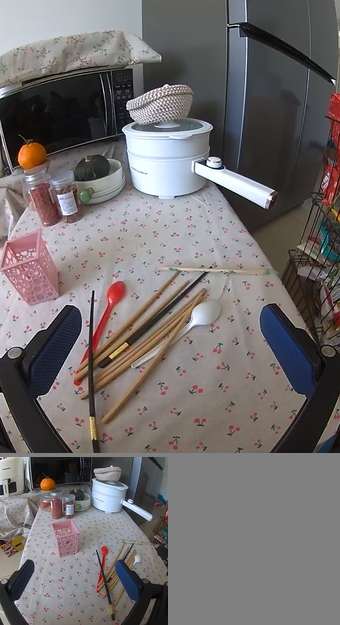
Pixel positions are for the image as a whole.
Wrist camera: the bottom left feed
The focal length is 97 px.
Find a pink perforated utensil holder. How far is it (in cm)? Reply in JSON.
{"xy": [66, 537], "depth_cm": 28.0}
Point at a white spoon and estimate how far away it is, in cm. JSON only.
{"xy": [137, 558], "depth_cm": 30.9}
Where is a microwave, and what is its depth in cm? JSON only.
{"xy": [59, 470], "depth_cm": 54.2}
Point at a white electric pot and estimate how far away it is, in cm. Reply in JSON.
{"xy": [108, 495], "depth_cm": 48.8}
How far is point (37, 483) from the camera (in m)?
0.525
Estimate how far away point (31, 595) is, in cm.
21.8
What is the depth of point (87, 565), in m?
0.310
